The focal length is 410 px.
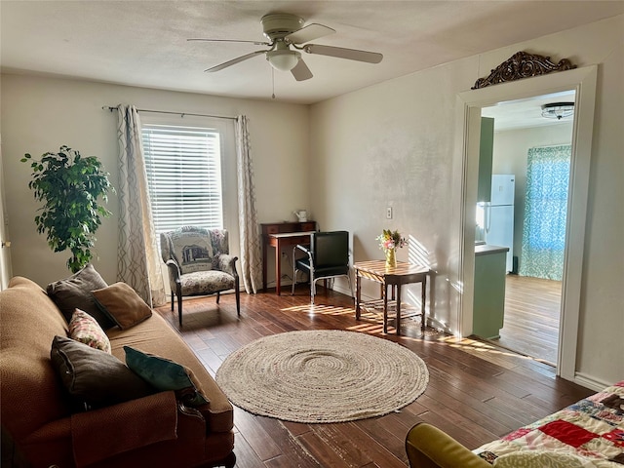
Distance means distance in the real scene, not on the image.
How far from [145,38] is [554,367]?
4062mm

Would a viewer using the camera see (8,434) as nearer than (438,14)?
Yes

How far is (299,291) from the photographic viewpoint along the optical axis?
5715 millimetres

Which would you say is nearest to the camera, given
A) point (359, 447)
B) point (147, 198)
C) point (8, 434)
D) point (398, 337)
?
point (8, 434)

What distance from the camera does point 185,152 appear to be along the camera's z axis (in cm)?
518

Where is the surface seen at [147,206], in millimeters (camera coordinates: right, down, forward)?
(-1941, -328, 4824)

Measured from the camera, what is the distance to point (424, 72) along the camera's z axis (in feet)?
13.3

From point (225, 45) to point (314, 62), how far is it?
0.89 m

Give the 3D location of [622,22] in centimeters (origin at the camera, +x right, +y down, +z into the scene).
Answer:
(201, -137, 264)

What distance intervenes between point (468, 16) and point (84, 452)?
3.15m

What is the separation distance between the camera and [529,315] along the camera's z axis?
471 centimetres

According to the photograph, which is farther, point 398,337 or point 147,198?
point 147,198

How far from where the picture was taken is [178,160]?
5.15 m

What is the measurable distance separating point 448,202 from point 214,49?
2496mm

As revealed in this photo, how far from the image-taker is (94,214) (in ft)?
13.5

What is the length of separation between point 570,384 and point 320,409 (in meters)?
1.85

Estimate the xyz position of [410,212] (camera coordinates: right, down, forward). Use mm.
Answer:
(1061, -235, 4379)

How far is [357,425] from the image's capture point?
248 cm

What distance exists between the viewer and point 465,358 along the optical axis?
3434 mm

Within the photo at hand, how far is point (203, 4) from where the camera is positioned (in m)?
2.47

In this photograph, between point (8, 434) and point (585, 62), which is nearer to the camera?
point (8, 434)

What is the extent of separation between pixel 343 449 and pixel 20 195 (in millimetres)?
4073

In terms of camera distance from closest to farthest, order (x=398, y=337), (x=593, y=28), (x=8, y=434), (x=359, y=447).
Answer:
(x=8, y=434)
(x=359, y=447)
(x=593, y=28)
(x=398, y=337)
